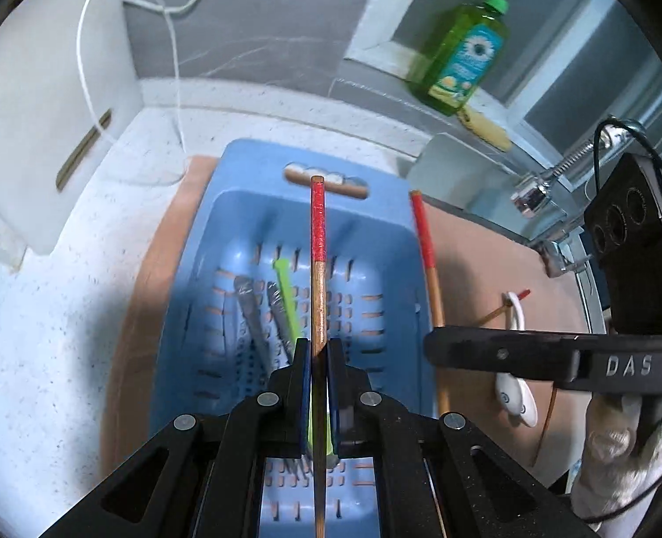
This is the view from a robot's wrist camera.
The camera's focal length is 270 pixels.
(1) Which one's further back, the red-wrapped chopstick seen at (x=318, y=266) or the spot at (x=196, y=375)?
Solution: spot at (x=196, y=375)
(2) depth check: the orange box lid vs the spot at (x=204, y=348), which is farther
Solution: Orange box lid not visible.
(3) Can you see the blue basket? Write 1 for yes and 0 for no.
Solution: 1
